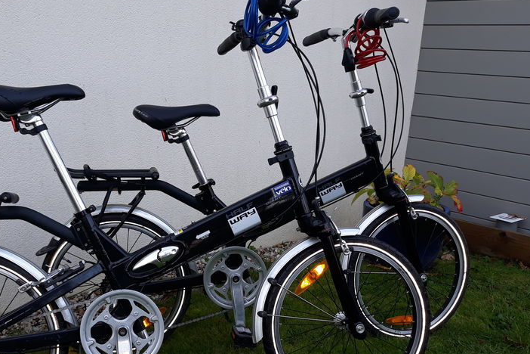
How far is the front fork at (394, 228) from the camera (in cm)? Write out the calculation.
Edges: (388, 172), (427, 270)
Physical size ~ 34.7 cm
Size in the image = sqrt((427 - 388)**2 + (270 - 172)**2) = 105 px
Focal length ~ 590 px
Distance = focal length * physical size / size in the image = 590 * 34.7 / 105 = 195.0 cm
